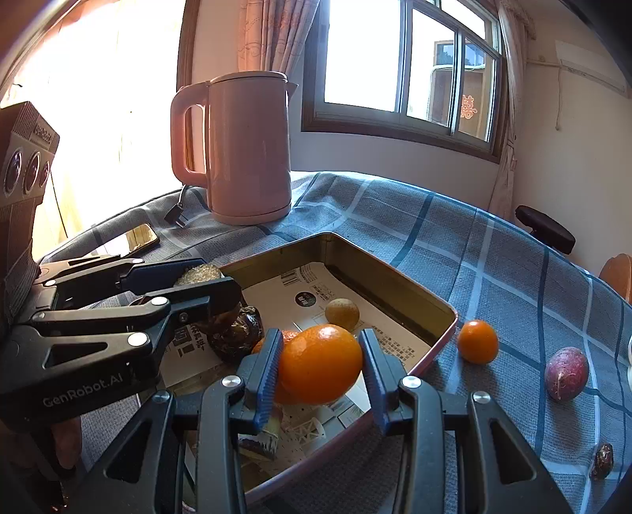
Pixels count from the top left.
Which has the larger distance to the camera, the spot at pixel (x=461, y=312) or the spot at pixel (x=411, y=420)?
the spot at pixel (x=461, y=312)
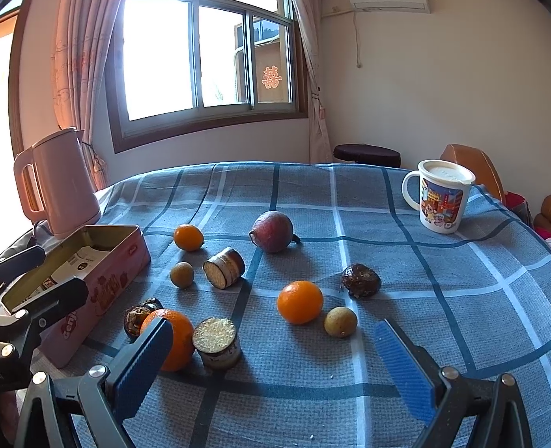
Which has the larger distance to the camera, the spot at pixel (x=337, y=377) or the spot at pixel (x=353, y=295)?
the spot at pixel (x=353, y=295)
